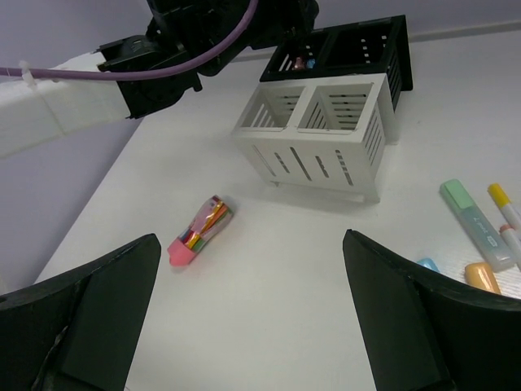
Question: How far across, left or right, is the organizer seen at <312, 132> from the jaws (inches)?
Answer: Right: 2.6 in

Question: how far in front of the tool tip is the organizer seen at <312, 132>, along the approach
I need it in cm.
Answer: 22.1 cm

